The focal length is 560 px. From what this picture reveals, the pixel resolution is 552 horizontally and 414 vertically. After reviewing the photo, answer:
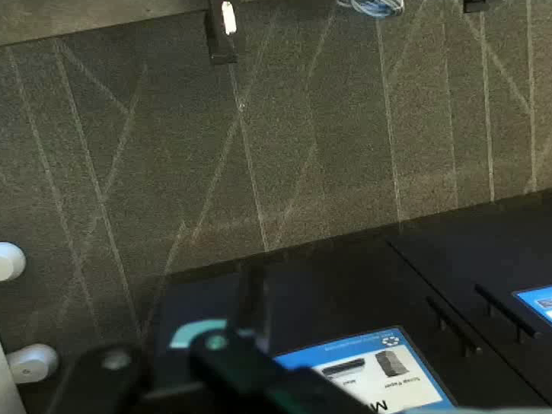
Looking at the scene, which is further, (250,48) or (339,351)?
(250,48)

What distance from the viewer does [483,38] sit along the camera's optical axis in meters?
1.164

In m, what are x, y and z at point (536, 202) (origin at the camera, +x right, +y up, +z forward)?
(0.589, 0.011, 1.226)

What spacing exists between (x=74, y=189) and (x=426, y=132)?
743 millimetres

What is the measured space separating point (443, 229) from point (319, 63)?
428 millimetres

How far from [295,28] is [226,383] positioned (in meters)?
1.075

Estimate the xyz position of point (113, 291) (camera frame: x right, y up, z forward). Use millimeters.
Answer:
(-343, -181, 1215)

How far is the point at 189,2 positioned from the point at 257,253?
0.811 m

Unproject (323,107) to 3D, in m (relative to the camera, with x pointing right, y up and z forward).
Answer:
(0.101, 0.208, 1.163)

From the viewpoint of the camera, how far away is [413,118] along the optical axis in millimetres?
1196

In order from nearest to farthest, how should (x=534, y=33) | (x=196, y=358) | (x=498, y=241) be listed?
(x=196, y=358) < (x=498, y=241) < (x=534, y=33)

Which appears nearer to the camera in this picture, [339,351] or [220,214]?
[339,351]

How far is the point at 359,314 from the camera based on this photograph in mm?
880

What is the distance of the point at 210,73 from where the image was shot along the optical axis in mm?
1109

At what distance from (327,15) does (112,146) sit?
1.630 ft

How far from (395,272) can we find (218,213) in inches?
15.91

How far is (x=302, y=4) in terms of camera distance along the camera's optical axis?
3.587 feet

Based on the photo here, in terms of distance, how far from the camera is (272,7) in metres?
1.087

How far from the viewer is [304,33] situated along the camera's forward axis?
1.111 m

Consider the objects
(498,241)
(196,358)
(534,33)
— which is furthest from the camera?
(534,33)

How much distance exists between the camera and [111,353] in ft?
0.357

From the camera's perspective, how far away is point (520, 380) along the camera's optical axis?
647mm

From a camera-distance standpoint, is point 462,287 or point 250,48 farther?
point 250,48
